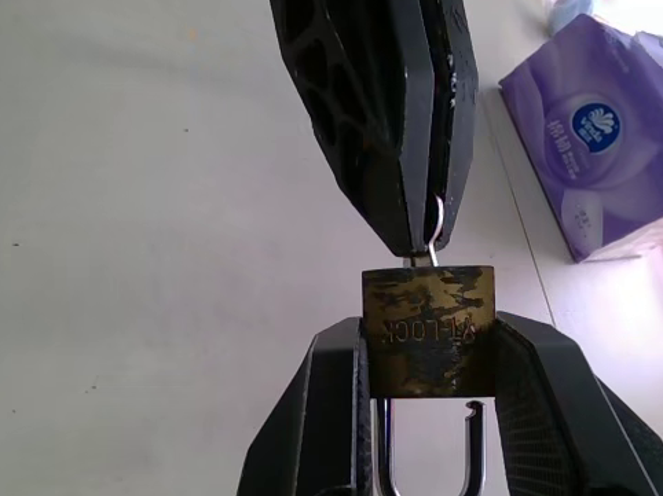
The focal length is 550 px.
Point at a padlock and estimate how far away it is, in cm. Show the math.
Pixel: (428, 315)
Edge pixels: (427, 266), (431, 396)
Apparent size = sqrt((431 - 427)^2 + (396 - 266)^2) = 130 px
True size: about 2.2 cm
Depth = focal length * true size / apparent size = 550 * 2.2 / 130 = 9.3 cm
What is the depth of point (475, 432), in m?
0.102
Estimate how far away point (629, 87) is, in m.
0.259
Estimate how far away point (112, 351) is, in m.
0.147
